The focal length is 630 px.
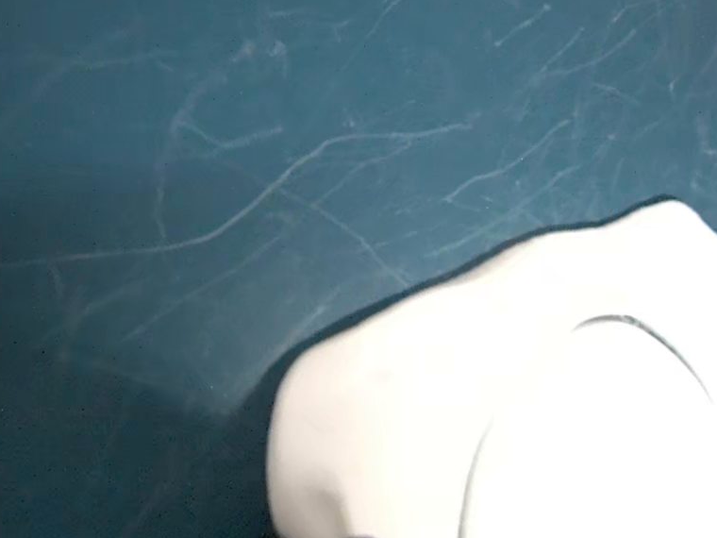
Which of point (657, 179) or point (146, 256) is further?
point (657, 179)

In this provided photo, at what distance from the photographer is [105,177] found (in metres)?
0.092

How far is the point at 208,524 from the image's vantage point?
4.07 inches

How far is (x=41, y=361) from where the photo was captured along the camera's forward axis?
0.300 feet

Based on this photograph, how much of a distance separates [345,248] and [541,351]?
0.040m

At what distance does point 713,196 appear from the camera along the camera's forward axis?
0.138m

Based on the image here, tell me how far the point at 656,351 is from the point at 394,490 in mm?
58

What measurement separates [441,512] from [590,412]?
0.033 metres

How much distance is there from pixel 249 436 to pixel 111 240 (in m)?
0.037

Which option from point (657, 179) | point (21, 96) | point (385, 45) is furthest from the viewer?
point (657, 179)

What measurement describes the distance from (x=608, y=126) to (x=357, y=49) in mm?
54

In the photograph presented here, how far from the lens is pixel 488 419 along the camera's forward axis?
0.376 feet

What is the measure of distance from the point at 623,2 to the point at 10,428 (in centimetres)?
13.0

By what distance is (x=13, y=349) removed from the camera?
0.090 metres

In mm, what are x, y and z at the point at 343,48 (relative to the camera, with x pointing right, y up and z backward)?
(-3, 35, -104)

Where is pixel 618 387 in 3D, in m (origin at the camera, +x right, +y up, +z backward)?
(0.048, -0.020, -0.124)

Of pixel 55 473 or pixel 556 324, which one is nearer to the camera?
pixel 55 473

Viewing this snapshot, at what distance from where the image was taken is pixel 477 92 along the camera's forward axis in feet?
0.377

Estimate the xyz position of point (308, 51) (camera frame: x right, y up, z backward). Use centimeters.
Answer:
(-0.9, 3.4, -10.2)

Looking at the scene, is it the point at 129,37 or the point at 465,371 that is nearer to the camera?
the point at 129,37

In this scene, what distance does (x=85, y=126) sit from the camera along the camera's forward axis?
9.0 cm

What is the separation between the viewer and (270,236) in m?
0.102

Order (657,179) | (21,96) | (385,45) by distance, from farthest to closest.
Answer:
(657,179) → (385,45) → (21,96)
